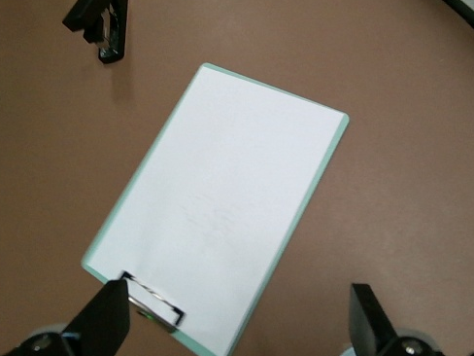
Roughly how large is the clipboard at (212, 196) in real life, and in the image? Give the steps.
Physical size ≈ 28.3 cm
Endpoints: (160, 298), (270, 87)
Size in the image = √((270 - 160)² + (298 - 87)²) = 238 px
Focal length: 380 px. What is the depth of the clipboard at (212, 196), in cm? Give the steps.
Depth = focal length × physical size / size in the image = 380 × 28.3 / 238 = 45.2 cm
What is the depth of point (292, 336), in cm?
37.6
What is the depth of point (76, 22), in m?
0.499
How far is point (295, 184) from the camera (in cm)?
42.7
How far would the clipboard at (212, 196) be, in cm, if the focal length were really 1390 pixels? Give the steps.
Depth = focal length × physical size / size in the image = 1390 × 28.3 / 238 = 165.3 cm
